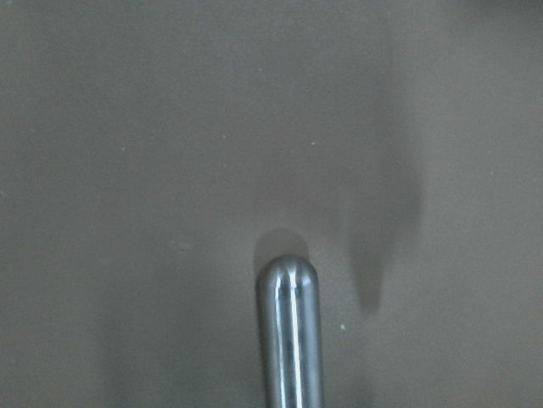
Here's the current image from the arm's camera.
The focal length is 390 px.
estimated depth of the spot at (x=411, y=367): 19.0 centimeters
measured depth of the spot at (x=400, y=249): 17.3 centimeters
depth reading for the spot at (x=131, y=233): 16.3 centimeters
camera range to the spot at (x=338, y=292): 17.7 centimeters
